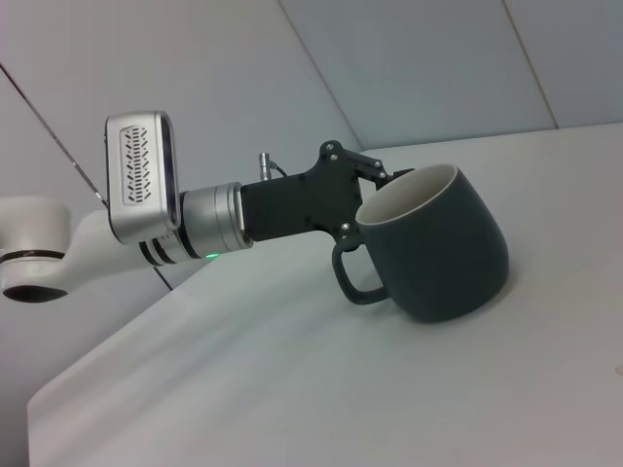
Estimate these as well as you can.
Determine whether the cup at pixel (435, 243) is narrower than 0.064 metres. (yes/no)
no
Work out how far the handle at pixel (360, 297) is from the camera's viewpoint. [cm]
47.4 centimetres
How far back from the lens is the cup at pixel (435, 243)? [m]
0.394 metres
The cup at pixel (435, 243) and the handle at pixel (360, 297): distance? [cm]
10.1 centimetres
